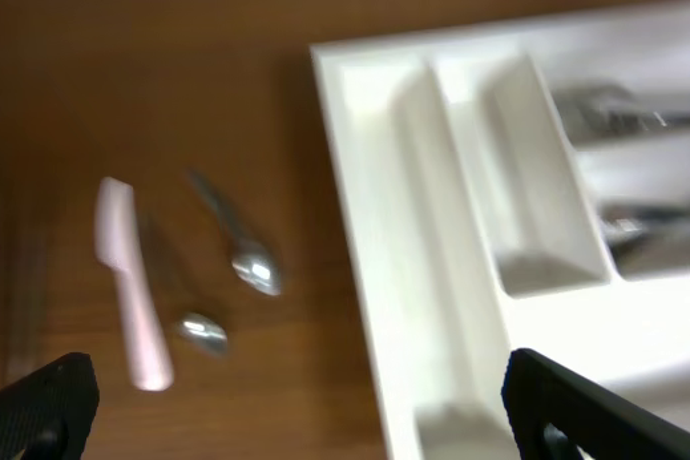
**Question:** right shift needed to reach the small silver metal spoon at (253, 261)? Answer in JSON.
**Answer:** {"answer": false}

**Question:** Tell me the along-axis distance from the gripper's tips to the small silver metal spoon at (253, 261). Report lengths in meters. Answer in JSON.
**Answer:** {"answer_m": 0.230}

